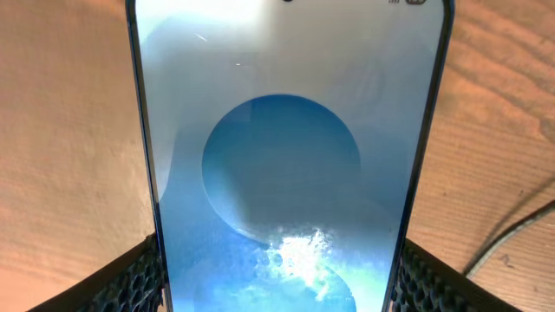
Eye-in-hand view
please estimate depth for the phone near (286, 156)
7.7 cm
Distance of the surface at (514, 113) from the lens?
16.7 cm
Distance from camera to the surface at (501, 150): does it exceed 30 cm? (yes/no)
no
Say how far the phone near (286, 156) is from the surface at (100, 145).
13.7 cm
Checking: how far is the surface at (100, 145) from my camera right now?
16.3 cm
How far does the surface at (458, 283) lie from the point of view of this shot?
6.6 cm
